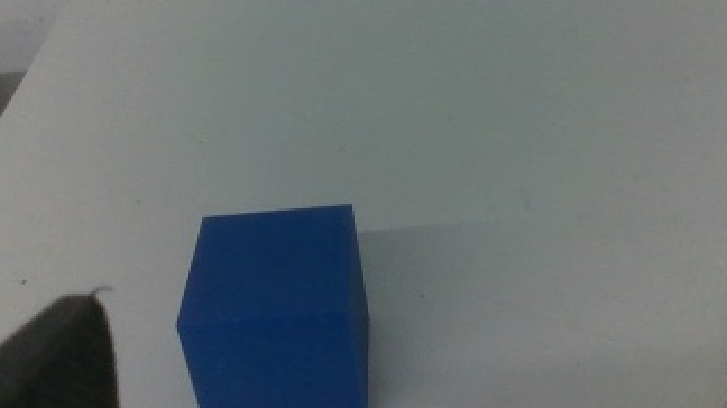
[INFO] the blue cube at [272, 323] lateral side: Left
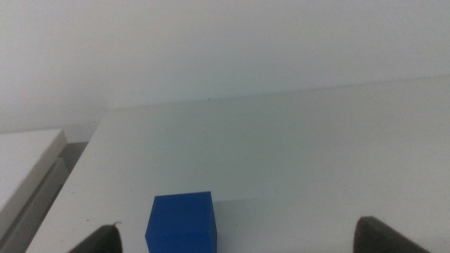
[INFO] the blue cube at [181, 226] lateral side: Left
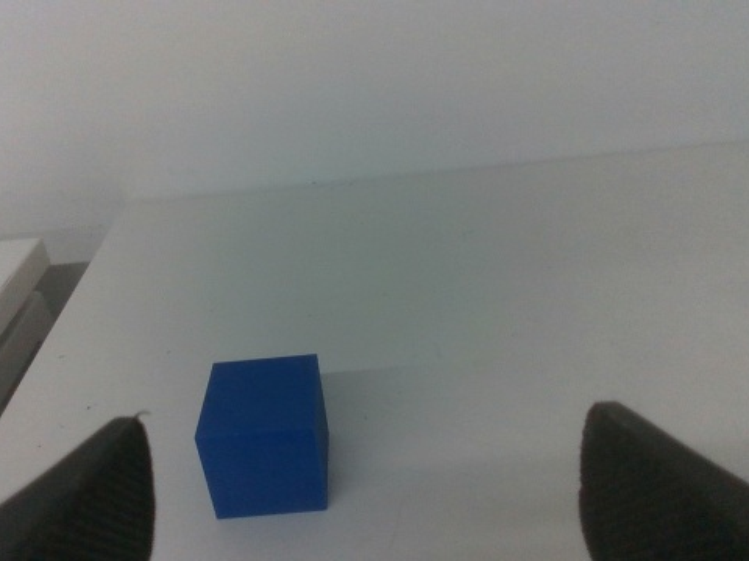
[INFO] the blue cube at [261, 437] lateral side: Left
